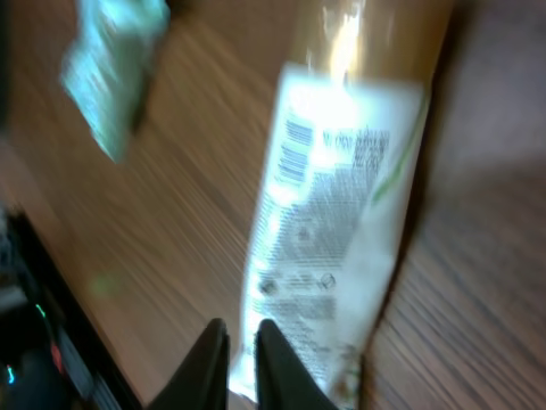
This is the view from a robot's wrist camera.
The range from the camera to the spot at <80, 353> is 39.6 centimeters.
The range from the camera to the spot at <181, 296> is 28.4 centimeters.
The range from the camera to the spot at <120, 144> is 24.9 centimeters.
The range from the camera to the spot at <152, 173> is 26.7 centimeters.
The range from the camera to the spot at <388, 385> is 19.0 centimeters.
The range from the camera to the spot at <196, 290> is 27.1 centimeters.
